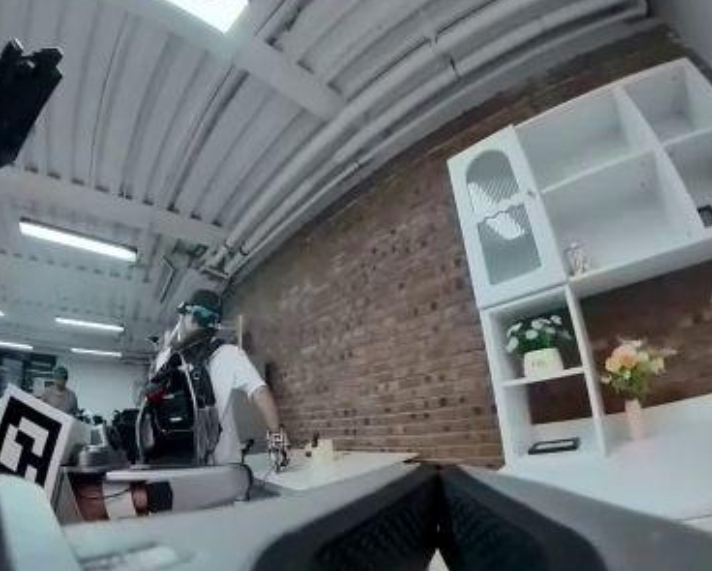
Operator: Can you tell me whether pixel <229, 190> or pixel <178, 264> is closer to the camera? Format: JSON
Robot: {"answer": "pixel <229, 190>"}
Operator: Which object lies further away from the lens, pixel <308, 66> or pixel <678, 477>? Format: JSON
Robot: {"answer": "pixel <308, 66>"}
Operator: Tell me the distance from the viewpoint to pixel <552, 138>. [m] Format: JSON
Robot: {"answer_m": 0.90}
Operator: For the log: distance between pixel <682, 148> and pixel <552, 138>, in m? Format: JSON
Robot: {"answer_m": 0.48}
